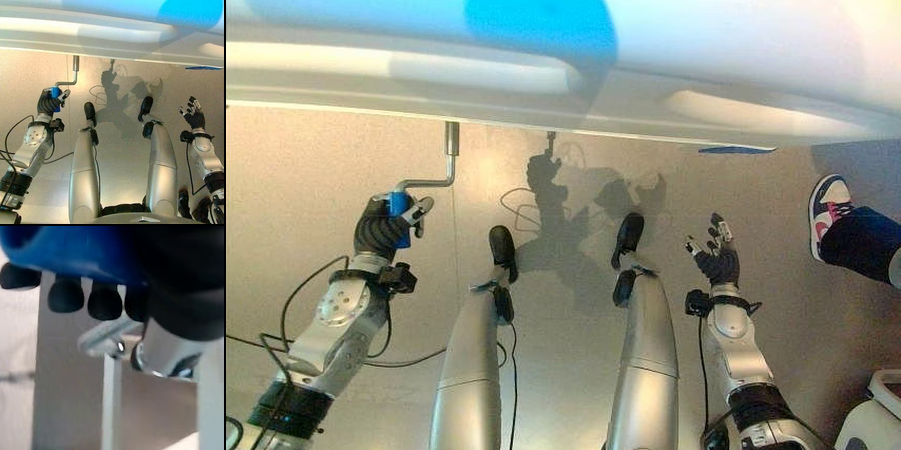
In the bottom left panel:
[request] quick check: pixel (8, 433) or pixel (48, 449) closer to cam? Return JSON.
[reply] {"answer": "pixel (8, 433)"}
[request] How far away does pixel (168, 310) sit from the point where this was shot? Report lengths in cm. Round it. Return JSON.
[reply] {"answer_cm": 6}
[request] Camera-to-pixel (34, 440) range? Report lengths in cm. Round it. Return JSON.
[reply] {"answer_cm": 53}
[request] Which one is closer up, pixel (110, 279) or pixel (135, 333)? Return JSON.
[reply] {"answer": "pixel (110, 279)"}
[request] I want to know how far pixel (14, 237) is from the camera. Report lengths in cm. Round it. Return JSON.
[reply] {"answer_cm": 6}
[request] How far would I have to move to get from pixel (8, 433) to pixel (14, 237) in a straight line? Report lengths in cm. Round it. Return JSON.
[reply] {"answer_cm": 53}
